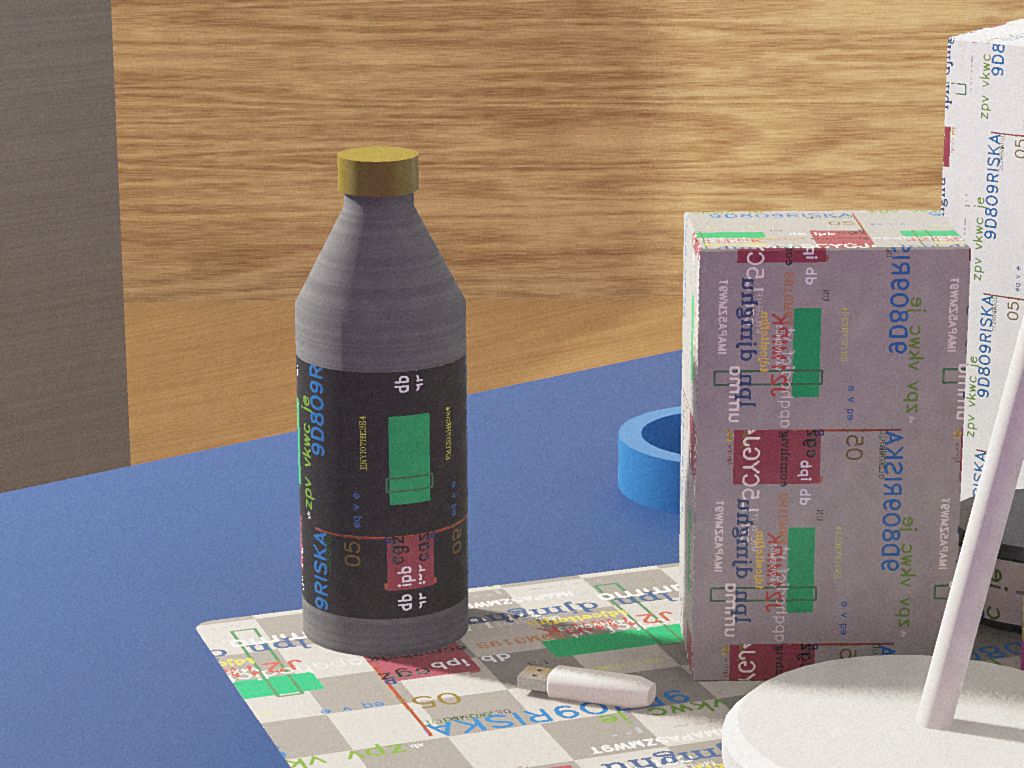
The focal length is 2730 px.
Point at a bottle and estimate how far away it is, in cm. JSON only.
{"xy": [382, 423], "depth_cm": 100.6}
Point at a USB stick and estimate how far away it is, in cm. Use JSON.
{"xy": [589, 685], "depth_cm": 98.2}
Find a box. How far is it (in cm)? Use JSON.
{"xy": [819, 436], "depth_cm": 98.0}
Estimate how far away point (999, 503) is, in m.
0.899
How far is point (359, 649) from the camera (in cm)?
103.1
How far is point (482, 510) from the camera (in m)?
1.200
